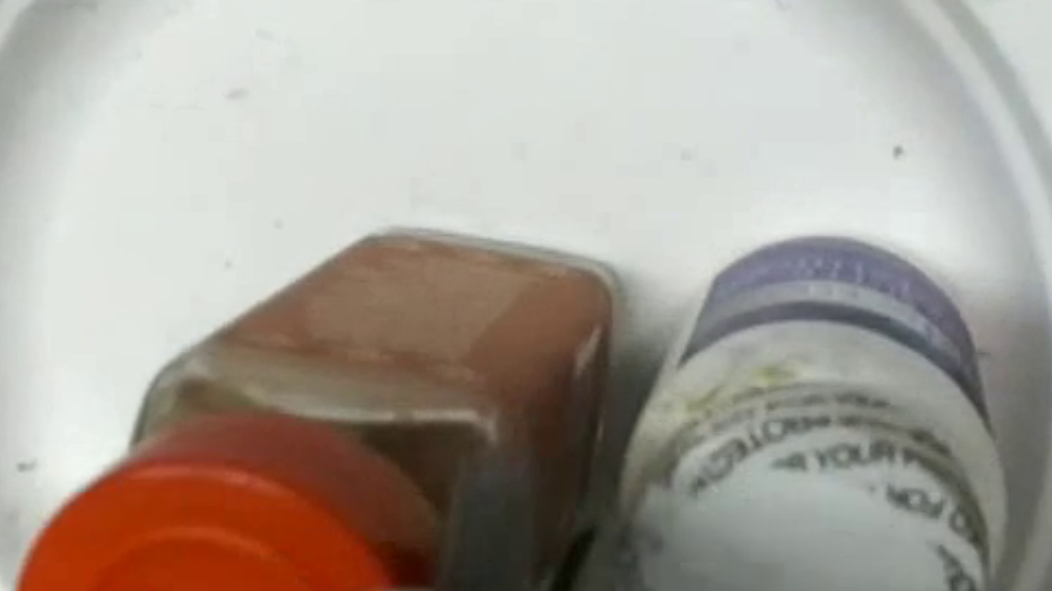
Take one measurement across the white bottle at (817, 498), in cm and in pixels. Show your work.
Real size ≈ 4.0 cm
Edges: (625, 461), (995, 532)
Size in the image = √((995 - 625)² + (532 - 461)²) = 377 px
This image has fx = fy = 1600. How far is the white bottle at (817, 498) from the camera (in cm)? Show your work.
Depth = focal length × real size / size in the image = 1600 × 4.0 / 377 = 17.0 cm
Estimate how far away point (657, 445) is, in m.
0.178
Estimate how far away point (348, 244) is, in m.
0.240
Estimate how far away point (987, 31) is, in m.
0.216
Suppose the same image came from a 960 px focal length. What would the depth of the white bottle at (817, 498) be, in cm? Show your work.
Depth = focal length × real size / size in the image = 960 × 4.0 / 377 = 10.2 cm
